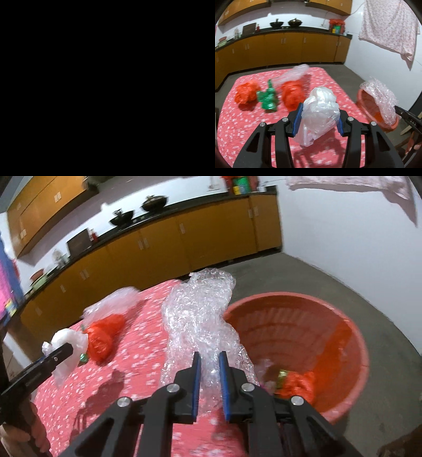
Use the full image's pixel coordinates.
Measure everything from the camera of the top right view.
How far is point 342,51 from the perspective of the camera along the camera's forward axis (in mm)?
1784

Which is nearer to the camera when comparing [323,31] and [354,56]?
[323,31]

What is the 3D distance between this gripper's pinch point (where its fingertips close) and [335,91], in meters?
0.200

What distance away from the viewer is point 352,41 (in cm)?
161.8

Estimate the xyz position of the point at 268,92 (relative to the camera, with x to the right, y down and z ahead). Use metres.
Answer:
(-0.153, 0.027, 0.213)

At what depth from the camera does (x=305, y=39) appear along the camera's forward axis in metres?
1.338

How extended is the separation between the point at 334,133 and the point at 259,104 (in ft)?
0.805

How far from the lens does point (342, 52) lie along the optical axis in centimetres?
179.2

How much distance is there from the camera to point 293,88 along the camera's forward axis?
20.0 centimetres

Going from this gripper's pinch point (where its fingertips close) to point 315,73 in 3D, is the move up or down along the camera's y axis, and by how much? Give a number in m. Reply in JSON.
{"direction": "up", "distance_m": 0.091}

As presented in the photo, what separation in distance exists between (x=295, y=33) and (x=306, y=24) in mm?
696

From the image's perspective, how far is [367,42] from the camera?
1.246 metres

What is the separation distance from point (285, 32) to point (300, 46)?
0.424 metres

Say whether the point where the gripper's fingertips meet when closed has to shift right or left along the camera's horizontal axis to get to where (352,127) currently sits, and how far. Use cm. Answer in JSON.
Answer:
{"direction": "right", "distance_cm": 3.2}

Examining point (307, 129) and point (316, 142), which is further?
point (316, 142)

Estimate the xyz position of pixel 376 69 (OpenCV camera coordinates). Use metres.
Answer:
(1.093, -0.272, 1.195)

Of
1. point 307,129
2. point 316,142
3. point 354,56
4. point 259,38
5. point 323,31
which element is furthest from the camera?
point 354,56

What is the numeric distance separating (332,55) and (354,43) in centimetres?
62.5

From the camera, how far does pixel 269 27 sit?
124.9cm

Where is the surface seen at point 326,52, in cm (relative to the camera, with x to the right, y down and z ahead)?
(18.0, -68.7, 167.8)

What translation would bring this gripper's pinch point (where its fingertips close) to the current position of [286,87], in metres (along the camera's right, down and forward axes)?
(-0.087, -0.025, 0.078)

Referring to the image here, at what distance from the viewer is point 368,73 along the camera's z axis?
1382mm

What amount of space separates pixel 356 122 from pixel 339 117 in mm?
21

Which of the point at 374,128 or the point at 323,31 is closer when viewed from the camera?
the point at 374,128

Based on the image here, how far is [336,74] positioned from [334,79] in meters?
0.193

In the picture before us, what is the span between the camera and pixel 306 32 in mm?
1266

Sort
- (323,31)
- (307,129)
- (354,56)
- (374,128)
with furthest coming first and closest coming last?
1. (354,56)
2. (323,31)
3. (307,129)
4. (374,128)
